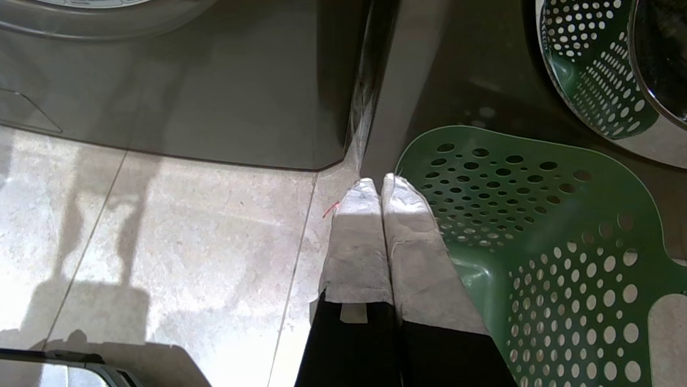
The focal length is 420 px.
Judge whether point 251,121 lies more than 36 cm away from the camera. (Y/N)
Y

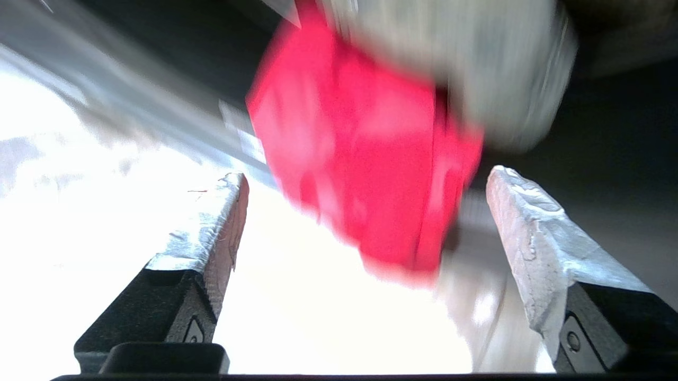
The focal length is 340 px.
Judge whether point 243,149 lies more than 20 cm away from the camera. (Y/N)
Y

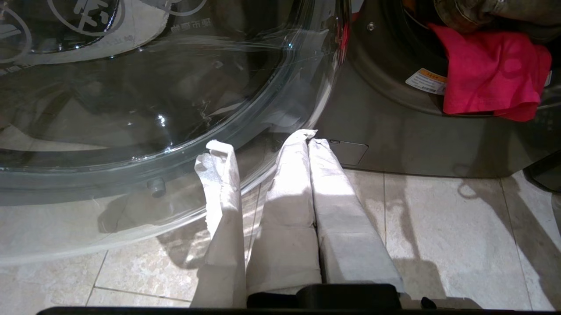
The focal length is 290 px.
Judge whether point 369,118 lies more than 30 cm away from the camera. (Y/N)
Y

